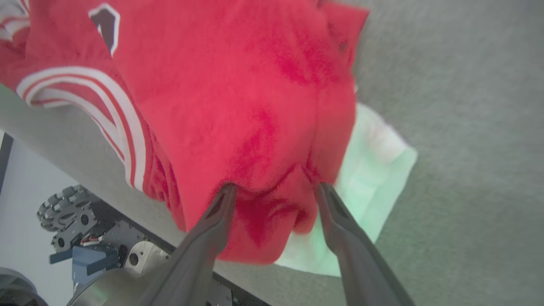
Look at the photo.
From the camera's point of view, which is nearer: point (89, 72) or point (454, 127)?
point (454, 127)
Calculate the distance from point (380, 155) to point (313, 77). Give it in mm. Leave out the unit.
56
Estimate how far from the lens point (484, 82) is. Give it in mm. Leave out the unit.
98
